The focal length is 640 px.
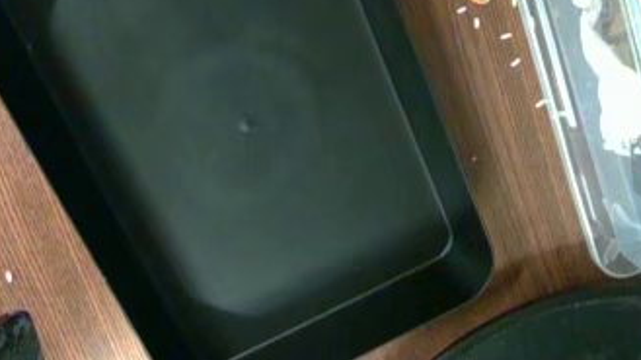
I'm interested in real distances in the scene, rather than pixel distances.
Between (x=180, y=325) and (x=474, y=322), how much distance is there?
0.180 m

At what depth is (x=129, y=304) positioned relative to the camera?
0.353m

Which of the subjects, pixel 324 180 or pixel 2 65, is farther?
pixel 324 180

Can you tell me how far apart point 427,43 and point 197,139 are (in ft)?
0.457

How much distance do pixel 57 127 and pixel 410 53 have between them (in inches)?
7.45

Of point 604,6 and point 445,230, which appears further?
point 445,230

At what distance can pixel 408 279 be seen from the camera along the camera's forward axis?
0.388m

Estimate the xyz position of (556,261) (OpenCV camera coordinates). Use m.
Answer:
(0.152, 0.052, 0.405)

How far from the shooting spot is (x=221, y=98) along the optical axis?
0.344 m

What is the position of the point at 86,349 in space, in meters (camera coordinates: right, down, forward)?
(-0.131, 0.094, 0.372)

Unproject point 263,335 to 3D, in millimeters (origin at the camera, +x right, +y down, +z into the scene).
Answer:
(-33, 91, 386)

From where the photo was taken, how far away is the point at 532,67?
36.7 centimetres

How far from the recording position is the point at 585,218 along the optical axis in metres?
0.398

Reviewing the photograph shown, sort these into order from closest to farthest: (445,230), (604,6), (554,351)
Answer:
1. (604,6)
2. (445,230)
3. (554,351)

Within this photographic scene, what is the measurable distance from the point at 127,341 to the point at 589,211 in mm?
289

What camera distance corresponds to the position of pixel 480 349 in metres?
0.404

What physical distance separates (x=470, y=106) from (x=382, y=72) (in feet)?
0.190

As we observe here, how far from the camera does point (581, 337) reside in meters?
0.419

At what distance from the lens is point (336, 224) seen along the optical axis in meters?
0.374

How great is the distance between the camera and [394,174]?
1.216 feet

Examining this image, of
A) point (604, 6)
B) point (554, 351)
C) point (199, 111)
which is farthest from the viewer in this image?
point (554, 351)

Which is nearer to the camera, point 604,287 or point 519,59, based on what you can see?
point 519,59

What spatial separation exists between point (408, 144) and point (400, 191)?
28 mm
